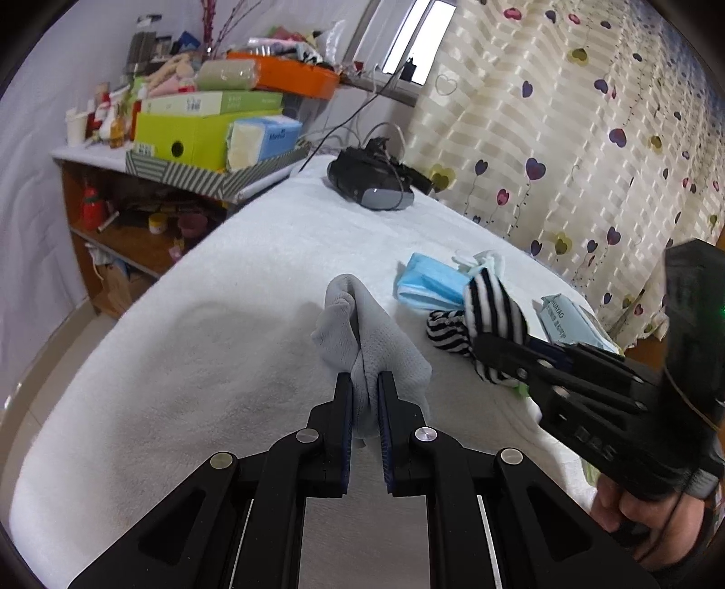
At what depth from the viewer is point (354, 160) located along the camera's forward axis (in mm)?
362

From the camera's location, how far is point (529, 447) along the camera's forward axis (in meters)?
0.19

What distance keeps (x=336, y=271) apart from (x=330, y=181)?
0.25 metres

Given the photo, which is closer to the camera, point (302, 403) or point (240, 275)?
point (302, 403)

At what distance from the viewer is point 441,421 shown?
18.3 centimetres

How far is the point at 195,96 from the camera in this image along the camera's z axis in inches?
9.37

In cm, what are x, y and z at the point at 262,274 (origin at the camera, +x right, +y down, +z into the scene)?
(-8.4, -2.8, 22.4)

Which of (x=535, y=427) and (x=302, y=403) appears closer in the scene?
(x=302, y=403)

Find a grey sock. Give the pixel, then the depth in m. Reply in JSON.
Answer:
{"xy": [363, 345], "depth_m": 0.119}

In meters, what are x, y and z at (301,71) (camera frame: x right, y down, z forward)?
(-0.133, -0.515, 0.436)

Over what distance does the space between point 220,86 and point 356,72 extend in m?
0.41

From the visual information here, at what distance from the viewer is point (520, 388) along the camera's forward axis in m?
0.23

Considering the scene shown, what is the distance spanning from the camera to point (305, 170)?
0.44m

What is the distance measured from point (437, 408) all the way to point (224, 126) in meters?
0.44

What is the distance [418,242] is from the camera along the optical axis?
0.38 meters

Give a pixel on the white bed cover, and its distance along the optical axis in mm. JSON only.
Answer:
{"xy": [204, 345], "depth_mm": 159}

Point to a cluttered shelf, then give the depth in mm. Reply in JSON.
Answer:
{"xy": [181, 150], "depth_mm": 278}

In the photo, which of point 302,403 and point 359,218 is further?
point 359,218

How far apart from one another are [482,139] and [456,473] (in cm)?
72.5

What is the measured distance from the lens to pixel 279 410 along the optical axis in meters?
0.15
